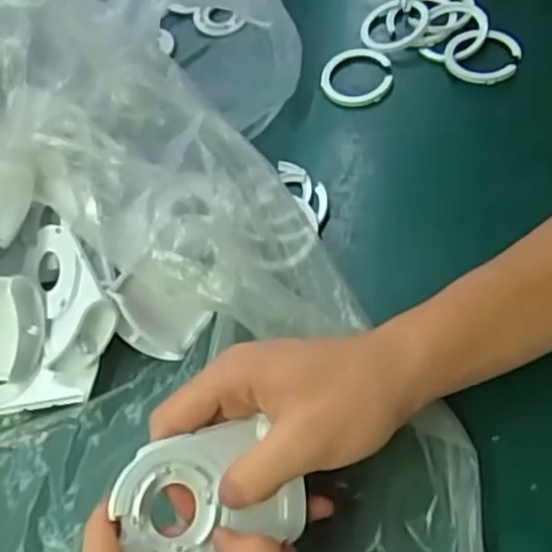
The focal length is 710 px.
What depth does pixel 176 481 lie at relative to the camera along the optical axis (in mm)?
314

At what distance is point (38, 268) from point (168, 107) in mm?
124

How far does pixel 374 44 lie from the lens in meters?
0.504

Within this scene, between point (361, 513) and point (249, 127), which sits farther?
point (249, 127)

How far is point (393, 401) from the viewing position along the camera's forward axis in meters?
0.311

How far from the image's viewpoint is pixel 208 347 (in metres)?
0.409

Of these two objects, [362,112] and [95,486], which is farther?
[362,112]

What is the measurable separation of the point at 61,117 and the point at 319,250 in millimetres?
180

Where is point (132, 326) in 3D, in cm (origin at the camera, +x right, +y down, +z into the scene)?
(-7.8, 2.7, 39.4)

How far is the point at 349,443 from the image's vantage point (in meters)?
0.307

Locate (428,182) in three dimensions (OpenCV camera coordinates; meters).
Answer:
(0.097, -0.060, 0.443)

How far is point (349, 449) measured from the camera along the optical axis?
30.7 centimetres

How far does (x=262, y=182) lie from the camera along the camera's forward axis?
1.457ft

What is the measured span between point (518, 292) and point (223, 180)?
18.2 centimetres

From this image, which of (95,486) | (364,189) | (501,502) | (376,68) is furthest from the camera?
(376,68)

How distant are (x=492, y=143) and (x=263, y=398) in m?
0.240

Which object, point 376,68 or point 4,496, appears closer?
point 4,496

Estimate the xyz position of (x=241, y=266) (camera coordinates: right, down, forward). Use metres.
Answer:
(-0.019, -0.006, 0.403)

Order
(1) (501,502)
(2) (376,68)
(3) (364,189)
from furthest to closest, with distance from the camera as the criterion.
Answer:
(2) (376,68) > (3) (364,189) > (1) (501,502)

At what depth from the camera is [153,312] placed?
408 mm

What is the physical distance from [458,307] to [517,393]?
63mm

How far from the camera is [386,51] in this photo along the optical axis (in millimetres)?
496

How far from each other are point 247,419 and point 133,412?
0.320 ft
